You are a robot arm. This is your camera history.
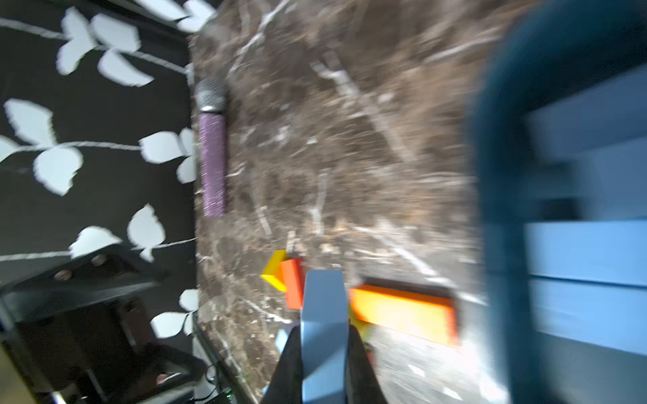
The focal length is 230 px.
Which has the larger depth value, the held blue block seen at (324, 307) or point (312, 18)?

point (312, 18)

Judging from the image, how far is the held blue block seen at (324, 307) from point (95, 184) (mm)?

680 mm

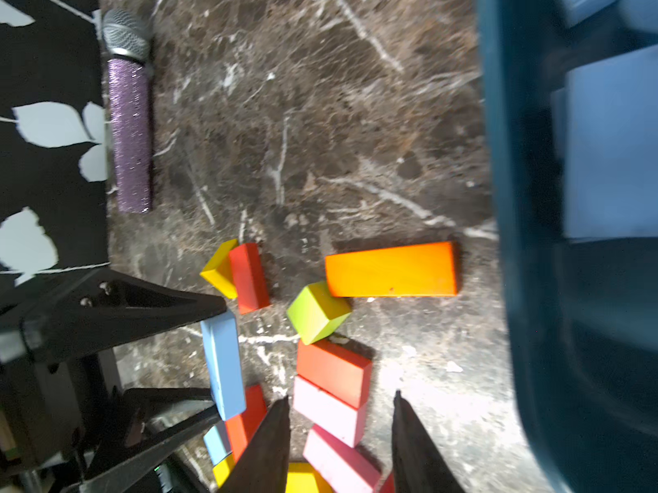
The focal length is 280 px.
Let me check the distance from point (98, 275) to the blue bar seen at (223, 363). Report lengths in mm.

85 mm

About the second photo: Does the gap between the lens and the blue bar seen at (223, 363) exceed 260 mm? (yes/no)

no

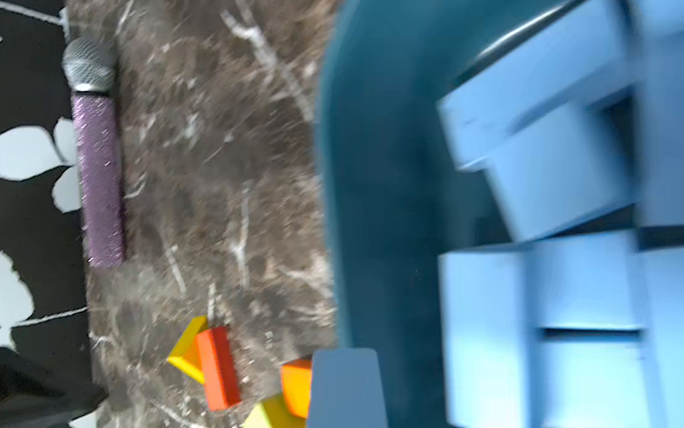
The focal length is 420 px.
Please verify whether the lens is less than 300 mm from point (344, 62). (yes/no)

yes

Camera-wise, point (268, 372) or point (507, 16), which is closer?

point (507, 16)

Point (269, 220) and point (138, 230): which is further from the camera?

point (138, 230)

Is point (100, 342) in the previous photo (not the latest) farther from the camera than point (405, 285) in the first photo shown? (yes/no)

no

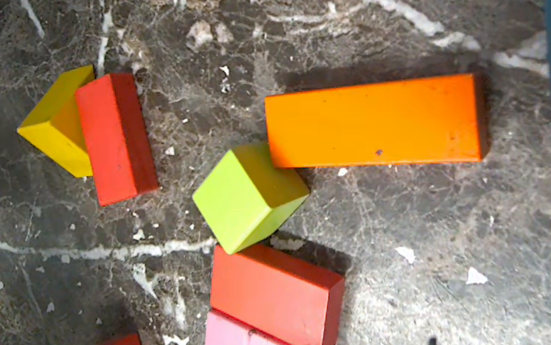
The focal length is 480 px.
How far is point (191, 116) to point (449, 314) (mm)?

148 mm

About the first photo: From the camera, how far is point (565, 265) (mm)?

117 mm

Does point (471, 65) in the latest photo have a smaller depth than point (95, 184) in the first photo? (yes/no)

yes

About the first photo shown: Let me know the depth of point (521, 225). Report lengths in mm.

132 mm

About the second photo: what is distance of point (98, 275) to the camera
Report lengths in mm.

162 mm

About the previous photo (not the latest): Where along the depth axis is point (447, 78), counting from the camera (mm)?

175 mm

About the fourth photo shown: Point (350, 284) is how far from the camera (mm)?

211 mm

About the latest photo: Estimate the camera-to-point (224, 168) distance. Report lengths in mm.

202 mm

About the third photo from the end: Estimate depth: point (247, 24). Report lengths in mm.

268 mm

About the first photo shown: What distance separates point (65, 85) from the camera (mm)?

467 mm

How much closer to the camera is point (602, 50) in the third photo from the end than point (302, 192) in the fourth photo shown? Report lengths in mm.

93 mm

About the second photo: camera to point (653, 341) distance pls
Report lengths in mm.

111 mm

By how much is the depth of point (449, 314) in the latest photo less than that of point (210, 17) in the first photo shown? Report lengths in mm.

286 mm

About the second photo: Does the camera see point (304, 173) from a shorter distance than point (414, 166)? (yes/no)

no

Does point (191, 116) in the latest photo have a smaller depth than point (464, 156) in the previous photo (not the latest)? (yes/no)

no

